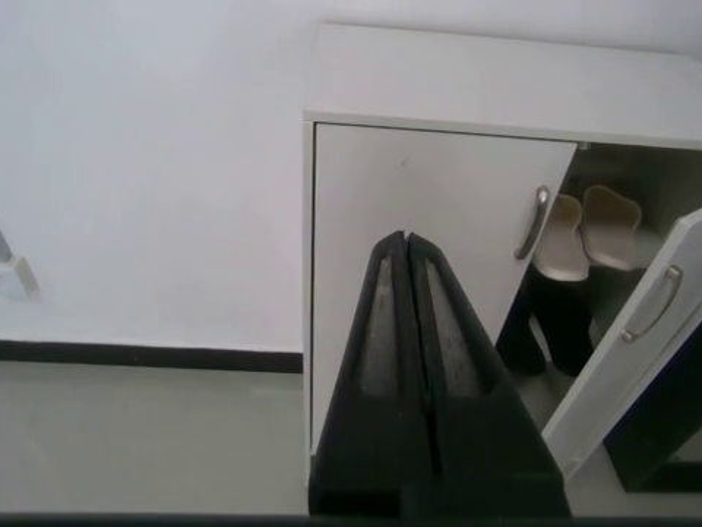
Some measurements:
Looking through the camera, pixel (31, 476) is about 103cm away.
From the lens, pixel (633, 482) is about 106cm away.
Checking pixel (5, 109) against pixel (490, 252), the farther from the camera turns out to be pixel (5, 109).
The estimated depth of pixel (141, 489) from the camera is 102cm.
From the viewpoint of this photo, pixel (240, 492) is 103cm away.
